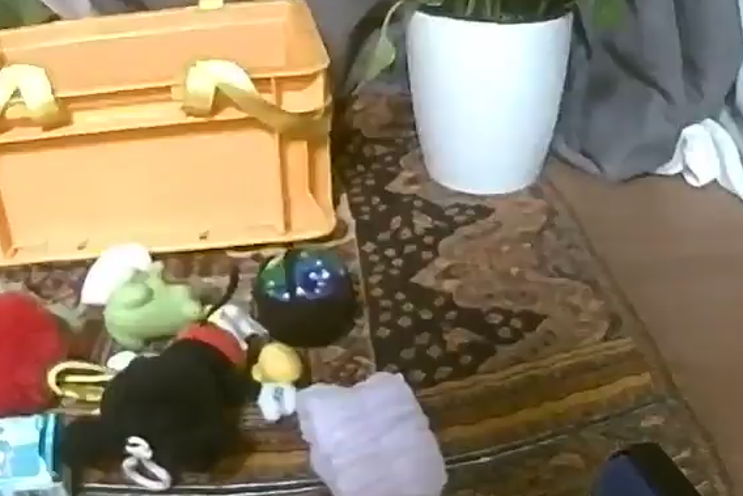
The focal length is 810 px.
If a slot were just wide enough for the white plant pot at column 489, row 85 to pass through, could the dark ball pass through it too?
yes
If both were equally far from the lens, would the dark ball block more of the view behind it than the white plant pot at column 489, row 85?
no
